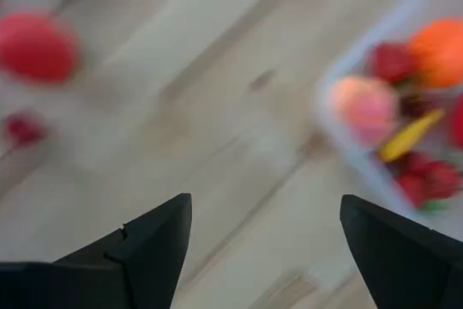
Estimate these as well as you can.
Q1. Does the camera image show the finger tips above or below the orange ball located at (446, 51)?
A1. below

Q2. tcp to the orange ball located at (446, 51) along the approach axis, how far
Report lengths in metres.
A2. 0.121

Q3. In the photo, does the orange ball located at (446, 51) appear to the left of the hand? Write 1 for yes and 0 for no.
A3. 0

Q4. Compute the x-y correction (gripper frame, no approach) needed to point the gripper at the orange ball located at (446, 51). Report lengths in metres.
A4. right 0.140, up 0.059

